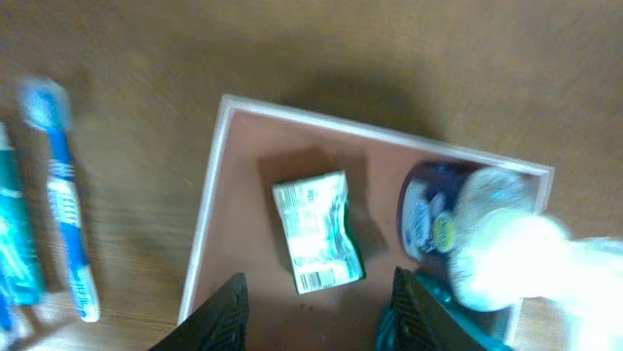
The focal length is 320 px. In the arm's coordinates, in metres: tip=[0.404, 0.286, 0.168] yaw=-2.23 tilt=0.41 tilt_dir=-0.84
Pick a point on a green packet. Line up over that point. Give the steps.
Green packet: pixel (310, 199)
Where the gripper would land: (295, 217)
Gap right in the image ~ 0.011 m
Gap up in the image ~ 0.014 m
Image right, in the arm's axes = (cos(yaw), sin(yaw)) = (cos(-2.23), sin(-2.23)) = (-0.612, -0.790)
Image up, in the arm's axes = (-sin(yaw), cos(yaw)) = (0.790, -0.612)
Move = gap right * image right + gap up * image up = 0.011 * (-0.612, -0.790) + 0.014 * (0.790, -0.612) = (0.004, -0.017) m
Target = tip + move = (0.404, 0.286) + (0.004, -0.017) = (0.408, 0.269) m
Distance to move = sqrt(0.004**2 + (-0.017)**2) = 0.017 m
Lined up before the move (within 0.02 m)? 0.017 < 0.02, so yes
